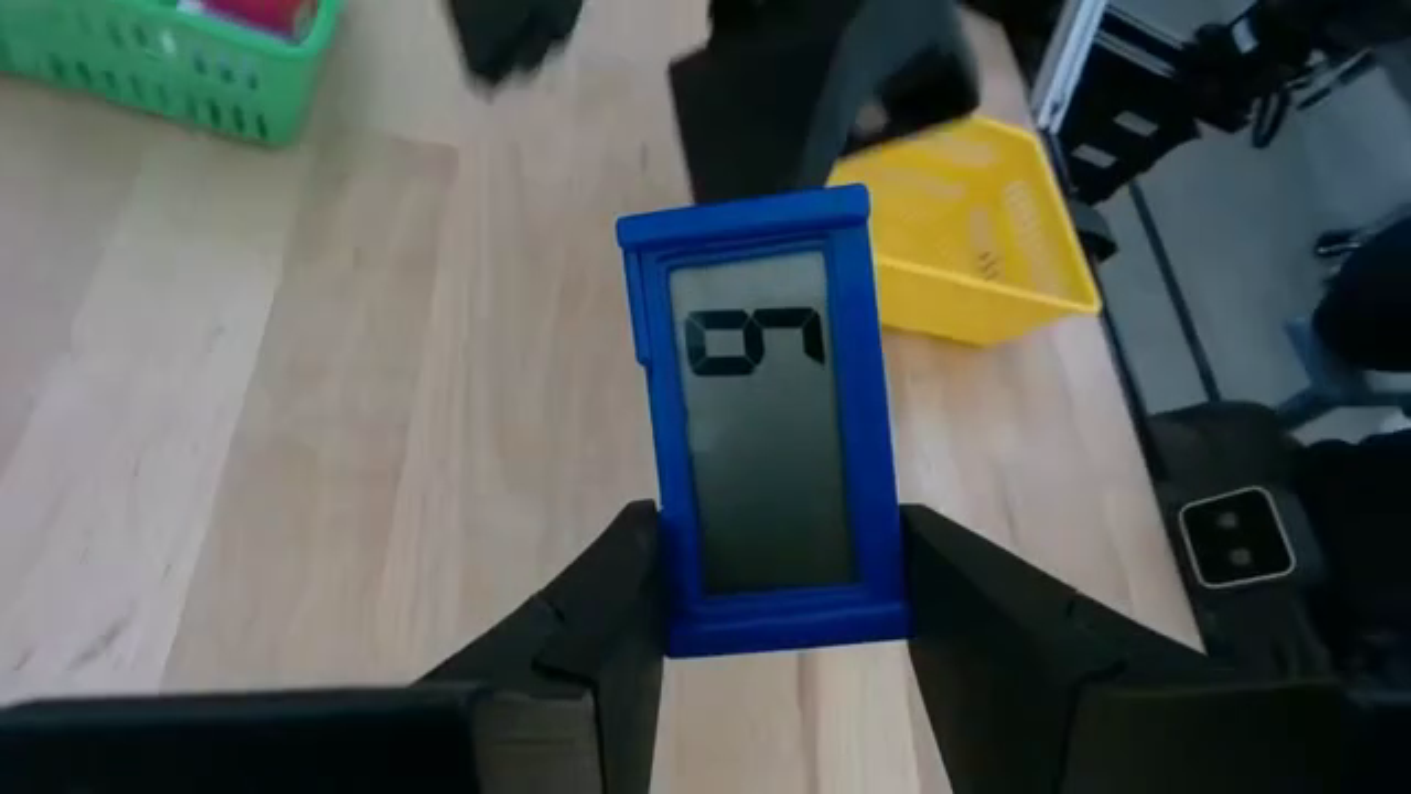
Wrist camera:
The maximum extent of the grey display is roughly 5 centimetres.
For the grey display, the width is 2 centimetres.
